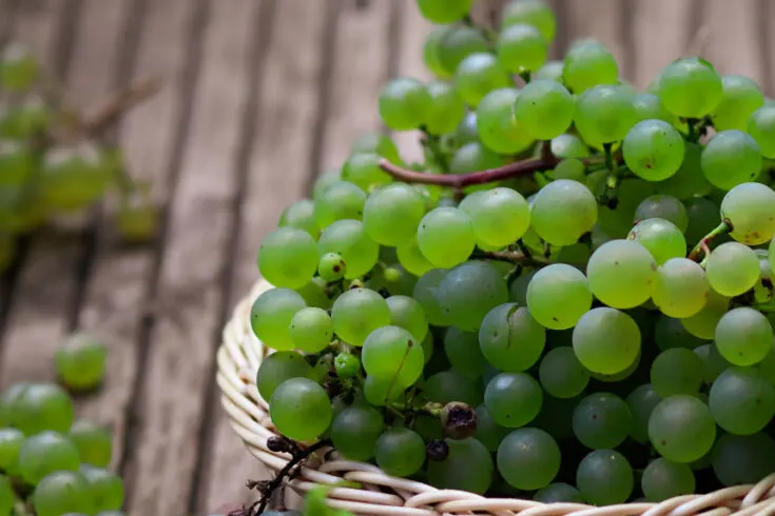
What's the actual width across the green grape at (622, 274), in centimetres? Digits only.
1.6
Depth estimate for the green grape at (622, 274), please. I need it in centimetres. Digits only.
38.0
